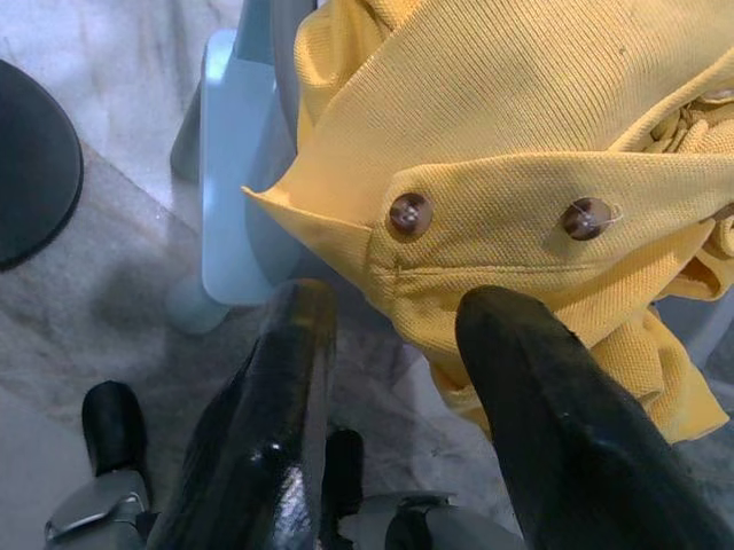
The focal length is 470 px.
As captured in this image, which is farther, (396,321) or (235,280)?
(235,280)

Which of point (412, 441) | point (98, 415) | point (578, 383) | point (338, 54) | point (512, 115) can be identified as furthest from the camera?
point (412, 441)

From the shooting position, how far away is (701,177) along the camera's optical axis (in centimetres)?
10.3

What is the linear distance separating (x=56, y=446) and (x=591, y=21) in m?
0.729

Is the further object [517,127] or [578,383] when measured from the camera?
[517,127]

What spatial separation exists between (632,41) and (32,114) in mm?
728

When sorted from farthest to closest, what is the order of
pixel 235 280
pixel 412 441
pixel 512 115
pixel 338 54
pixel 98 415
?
1. pixel 412 441
2. pixel 98 415
3. pixel 235 280
4. pixel 338 54
5. pixel 512 115

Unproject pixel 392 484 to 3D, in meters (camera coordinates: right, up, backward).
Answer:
(0.038, -0.354, -0.787)

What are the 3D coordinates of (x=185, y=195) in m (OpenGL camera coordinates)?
(-0.271, 0.116, -0.684)

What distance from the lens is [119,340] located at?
633 mm

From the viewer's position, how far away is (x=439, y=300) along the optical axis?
0.112 meters

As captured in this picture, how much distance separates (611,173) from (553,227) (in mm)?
16

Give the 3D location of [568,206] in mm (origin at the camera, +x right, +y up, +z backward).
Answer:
(42, 15, -100)

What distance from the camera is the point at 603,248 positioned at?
0.347 ft

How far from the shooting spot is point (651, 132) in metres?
0.112

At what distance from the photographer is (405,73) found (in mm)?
105

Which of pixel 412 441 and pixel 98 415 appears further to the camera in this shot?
pixel 412 441

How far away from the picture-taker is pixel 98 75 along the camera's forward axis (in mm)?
661

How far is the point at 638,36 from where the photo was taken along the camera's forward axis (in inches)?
3.78

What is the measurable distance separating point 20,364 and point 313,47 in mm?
647

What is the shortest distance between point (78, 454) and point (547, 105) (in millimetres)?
716

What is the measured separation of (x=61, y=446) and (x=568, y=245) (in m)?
0.704

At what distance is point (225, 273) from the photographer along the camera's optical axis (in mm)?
457
